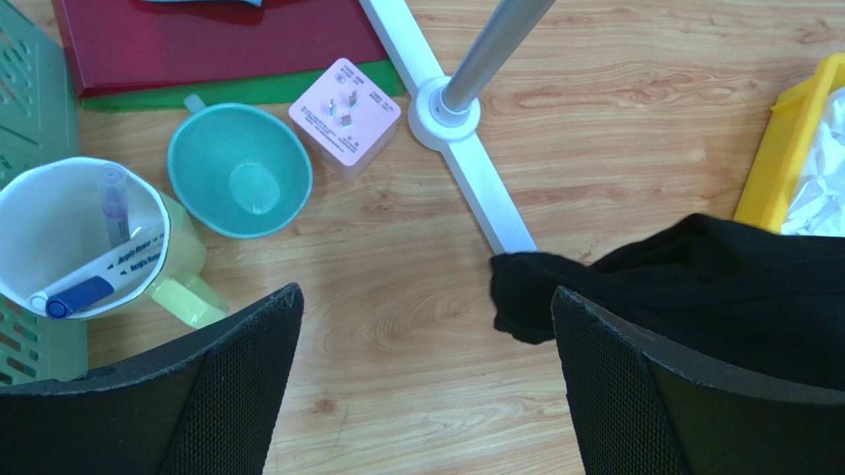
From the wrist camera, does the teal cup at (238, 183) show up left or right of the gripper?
left
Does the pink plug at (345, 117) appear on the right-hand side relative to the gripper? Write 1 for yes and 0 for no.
0
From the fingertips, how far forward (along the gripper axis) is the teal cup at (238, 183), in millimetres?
~169 millimetres
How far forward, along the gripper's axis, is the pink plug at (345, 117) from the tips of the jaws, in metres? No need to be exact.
~0.17 metres
